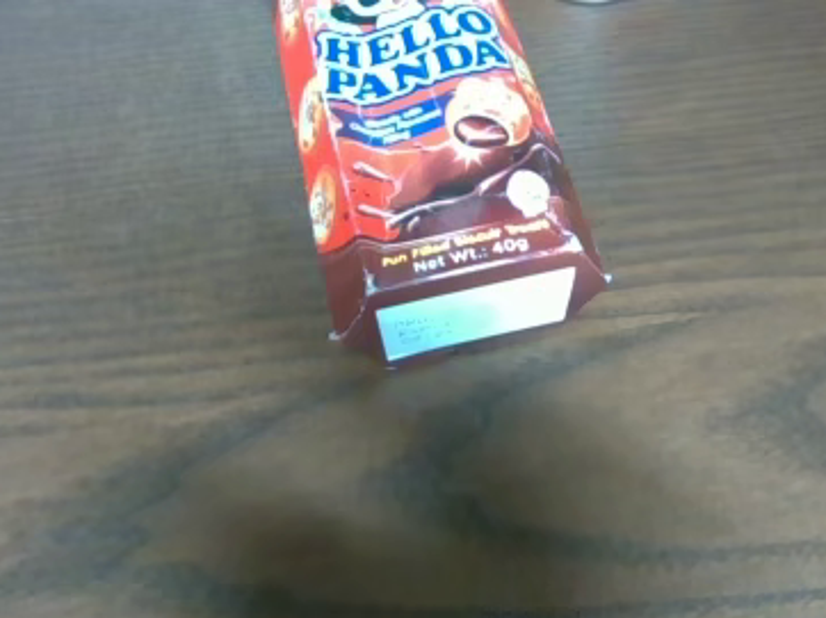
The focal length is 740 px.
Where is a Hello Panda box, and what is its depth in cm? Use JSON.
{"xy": [455, 242], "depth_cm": 19.2}
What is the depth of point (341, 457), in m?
0.213
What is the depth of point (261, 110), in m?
0.258
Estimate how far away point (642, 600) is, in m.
0.202
